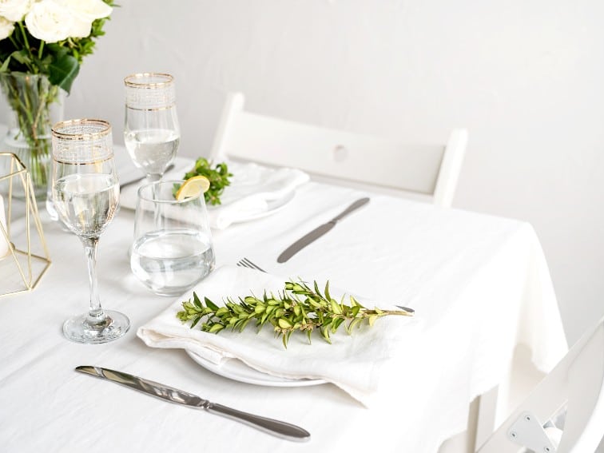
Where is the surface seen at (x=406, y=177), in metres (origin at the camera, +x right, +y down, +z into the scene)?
(0.20, -0.09, 1.38)

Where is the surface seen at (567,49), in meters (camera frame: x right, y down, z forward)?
(0.65, -0.43, 1.74)

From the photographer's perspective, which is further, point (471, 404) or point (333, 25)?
point (333, 25)

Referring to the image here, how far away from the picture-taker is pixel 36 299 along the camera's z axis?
2.83ft

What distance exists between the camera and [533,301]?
1.13 metres

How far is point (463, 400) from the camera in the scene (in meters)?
0.88

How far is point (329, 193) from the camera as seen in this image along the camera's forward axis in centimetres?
123

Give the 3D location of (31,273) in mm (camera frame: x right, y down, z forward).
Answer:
(-344, 60, 899)

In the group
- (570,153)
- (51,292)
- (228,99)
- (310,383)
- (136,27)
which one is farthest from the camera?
(136,27)

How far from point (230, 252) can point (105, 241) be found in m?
0.19

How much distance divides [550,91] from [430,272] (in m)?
1.03

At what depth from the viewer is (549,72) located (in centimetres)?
177

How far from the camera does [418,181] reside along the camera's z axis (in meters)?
1.36

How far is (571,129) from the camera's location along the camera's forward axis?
179 centimetres

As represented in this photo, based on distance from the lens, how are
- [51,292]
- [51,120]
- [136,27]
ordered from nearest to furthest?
[51,292]
[51,120]
[136,27]

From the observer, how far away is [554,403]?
805mm

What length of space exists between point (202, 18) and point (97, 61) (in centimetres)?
48

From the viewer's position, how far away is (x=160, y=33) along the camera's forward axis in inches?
90.8

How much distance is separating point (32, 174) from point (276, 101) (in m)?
1.15

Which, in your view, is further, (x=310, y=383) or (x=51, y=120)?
(x=51, y=120)

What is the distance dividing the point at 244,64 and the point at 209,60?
0.13 metres

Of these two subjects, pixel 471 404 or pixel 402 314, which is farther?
pixel 471 404

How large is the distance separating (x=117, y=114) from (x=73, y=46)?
4.69 ft
